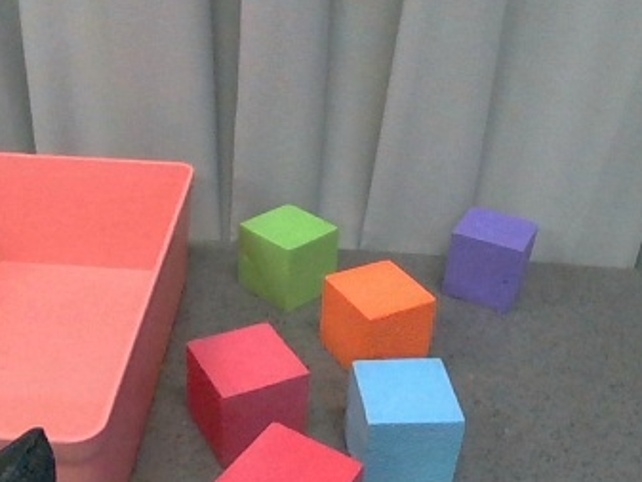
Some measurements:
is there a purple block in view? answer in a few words yes, there is
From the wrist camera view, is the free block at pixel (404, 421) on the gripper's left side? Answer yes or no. No
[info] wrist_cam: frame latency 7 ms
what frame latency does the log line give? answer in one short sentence the frame latency is 7 ms.
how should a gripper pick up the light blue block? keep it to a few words grip two opposite sides gently
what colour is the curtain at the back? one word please grey
